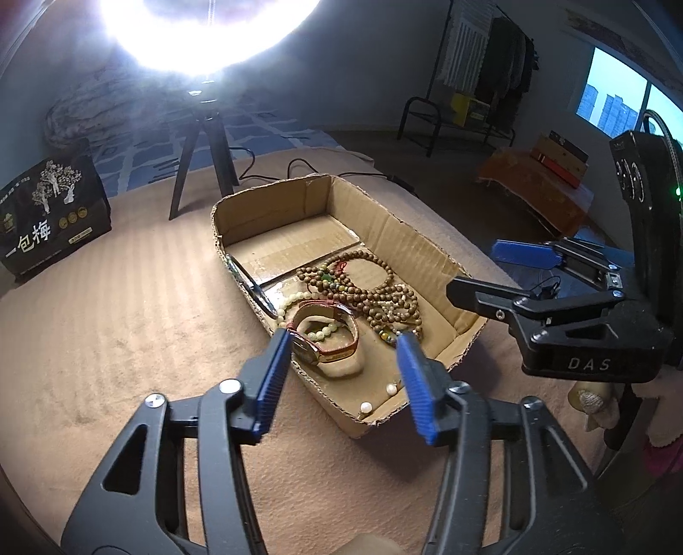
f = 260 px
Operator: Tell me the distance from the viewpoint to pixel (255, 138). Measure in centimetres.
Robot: about 60 centimetres
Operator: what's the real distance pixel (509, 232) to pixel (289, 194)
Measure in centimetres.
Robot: about 122 centimetres
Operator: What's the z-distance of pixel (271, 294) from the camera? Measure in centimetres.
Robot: about 25 centimetres
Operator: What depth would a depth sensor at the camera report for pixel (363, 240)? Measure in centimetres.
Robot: about 33 centimetres
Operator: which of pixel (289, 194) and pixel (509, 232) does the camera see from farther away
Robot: pixel (509, 232)
